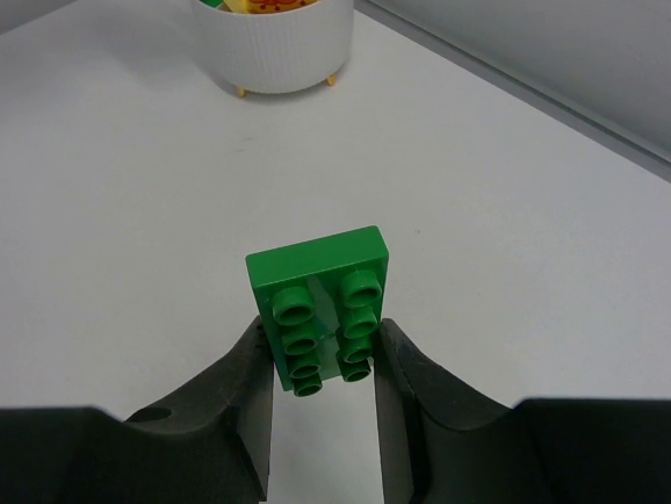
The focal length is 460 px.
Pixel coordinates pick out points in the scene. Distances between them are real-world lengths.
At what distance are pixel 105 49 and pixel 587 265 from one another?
0.531 m

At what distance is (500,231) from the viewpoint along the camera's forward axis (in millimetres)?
353

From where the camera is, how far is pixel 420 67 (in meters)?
0.463

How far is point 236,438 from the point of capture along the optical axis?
3.08 inches

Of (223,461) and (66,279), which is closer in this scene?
(223,461)

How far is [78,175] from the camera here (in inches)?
15.91

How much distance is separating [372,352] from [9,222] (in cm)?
37.9

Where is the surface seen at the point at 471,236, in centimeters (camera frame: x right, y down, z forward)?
(10.5, -1.2, 35.2)

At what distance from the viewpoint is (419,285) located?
33.1 cm

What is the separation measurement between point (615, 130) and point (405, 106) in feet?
0.655

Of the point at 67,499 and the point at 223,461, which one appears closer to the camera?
the point at 67,499

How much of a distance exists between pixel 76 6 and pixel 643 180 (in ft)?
2.133

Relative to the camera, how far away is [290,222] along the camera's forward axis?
366 millimetres

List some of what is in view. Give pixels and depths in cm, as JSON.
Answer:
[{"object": "flat green brick", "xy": [320, 273], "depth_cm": 10.1}, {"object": "table", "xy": [95, 209], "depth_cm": 38.2}]

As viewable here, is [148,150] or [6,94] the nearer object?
[148,150]

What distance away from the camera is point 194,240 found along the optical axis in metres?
0.360

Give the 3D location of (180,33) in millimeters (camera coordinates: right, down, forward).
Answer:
(-176, -248, 516)

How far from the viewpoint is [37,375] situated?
30.5cm
